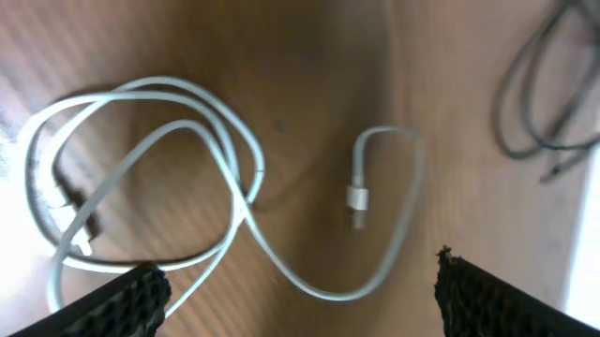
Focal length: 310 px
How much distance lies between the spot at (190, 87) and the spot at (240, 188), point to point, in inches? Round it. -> 2in.
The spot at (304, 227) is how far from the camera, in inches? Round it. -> 8in.
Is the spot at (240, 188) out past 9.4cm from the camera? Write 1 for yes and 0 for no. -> 1
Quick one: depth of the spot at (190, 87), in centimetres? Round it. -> 13cm.
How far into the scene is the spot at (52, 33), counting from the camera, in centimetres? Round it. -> 11cm.
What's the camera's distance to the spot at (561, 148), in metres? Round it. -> 0.36m.
